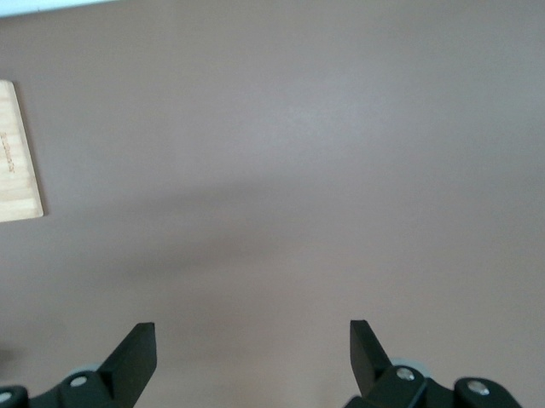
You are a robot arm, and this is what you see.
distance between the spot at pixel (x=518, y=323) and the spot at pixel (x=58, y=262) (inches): 36.2
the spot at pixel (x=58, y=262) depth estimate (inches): 24.5
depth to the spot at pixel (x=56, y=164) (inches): 23.5
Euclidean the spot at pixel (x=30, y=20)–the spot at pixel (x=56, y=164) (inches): 9.6
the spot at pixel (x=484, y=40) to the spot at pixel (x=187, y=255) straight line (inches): 26.3
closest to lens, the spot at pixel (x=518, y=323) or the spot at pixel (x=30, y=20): spot at pixel (x=30, y=20)
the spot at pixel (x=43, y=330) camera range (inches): 25.3
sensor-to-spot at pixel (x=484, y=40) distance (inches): 22.9
